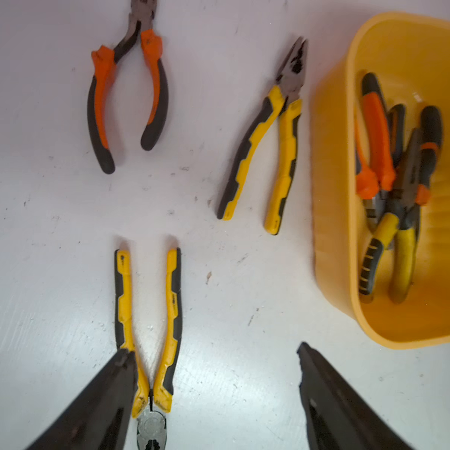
Question: Which is nearer the fingertip pads, the pliers at (x=105, y=58) or the yellow blunt plier at (x=158, y=396)?
Answer: The yellow blunt plier.

